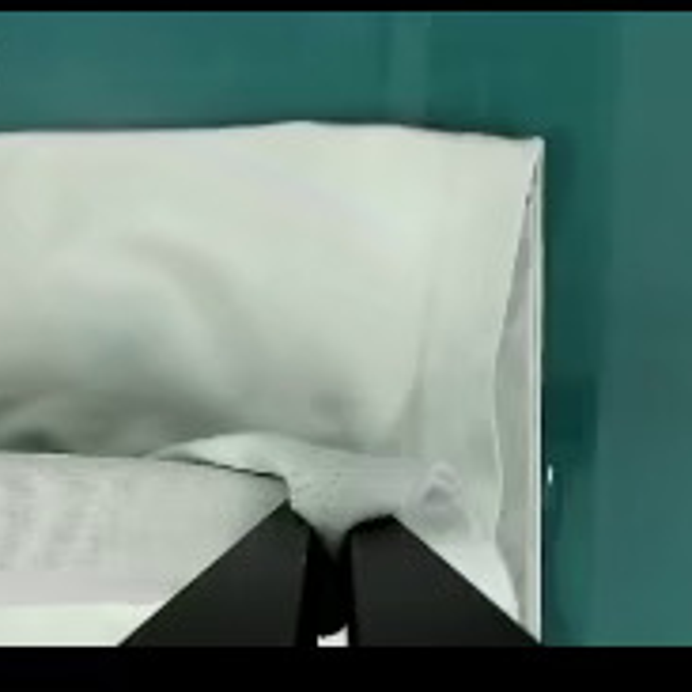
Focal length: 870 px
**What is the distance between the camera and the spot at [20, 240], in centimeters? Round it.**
25 centimeters.

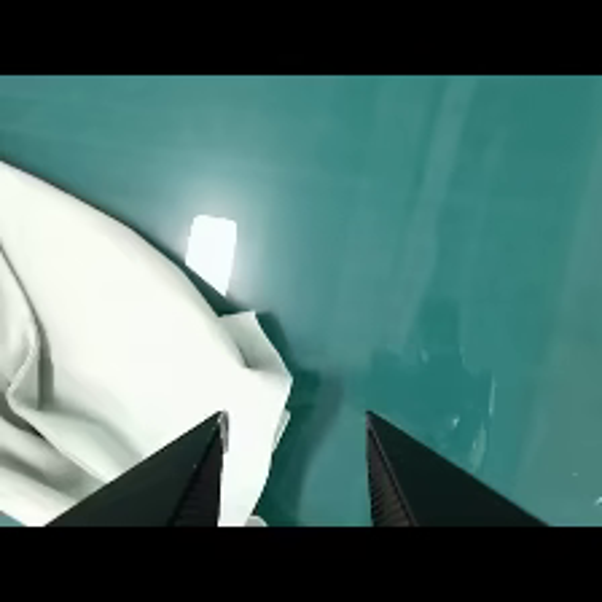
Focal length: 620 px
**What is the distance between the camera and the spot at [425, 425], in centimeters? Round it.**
34 centimeters.

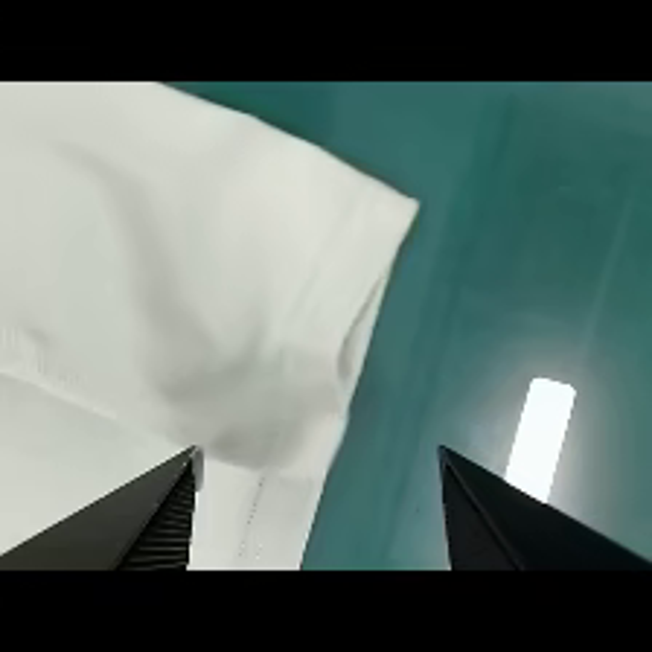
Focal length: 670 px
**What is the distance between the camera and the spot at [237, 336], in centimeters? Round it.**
28 centimeters.

